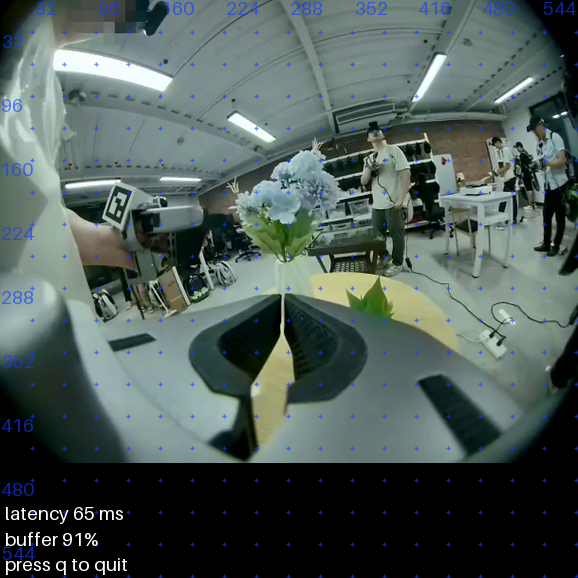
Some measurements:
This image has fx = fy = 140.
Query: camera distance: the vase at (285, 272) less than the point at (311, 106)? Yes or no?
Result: Yes
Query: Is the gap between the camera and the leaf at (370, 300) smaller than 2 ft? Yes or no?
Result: Yes
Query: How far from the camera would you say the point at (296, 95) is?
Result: 6.1 ft
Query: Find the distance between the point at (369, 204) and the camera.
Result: 8.9 ft
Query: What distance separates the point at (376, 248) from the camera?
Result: 3.2 ft
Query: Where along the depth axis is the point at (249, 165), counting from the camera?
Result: 13.7 ft
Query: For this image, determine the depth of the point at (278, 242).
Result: 0.7 ft
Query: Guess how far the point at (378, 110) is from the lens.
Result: 7.0 ft
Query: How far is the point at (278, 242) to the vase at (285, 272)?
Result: 0.2 ft
